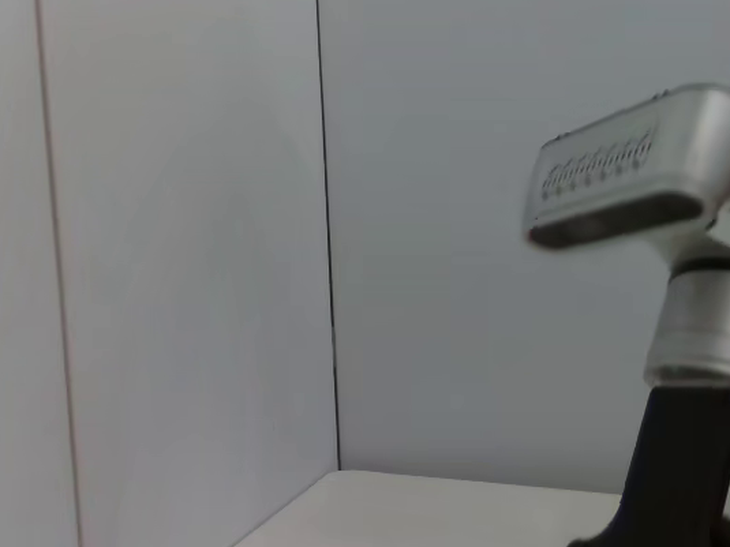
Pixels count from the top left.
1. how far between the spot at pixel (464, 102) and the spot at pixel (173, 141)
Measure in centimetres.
32.6cm.
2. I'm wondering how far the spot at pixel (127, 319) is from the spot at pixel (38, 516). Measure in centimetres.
13.4cm.
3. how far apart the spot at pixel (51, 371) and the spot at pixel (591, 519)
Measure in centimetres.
47.5cm.
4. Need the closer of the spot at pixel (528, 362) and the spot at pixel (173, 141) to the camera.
The spot at pixel (173, 141).
